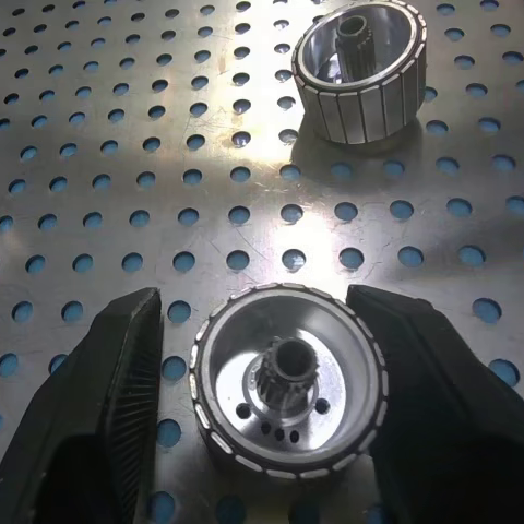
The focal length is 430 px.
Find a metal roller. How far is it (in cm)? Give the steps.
Pixel: (359, 60)
Edges: (294, 72), (425, 72)
Size in pixels = 425 − 294 = 131 px
True size ≈ 3.4 cm
Depth = focal length × true size / size in pixels = 430 × 3.4 / 131 = 11.2 cm
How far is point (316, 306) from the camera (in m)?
0.089
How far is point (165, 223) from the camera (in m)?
0.128
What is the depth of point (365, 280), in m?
0.111
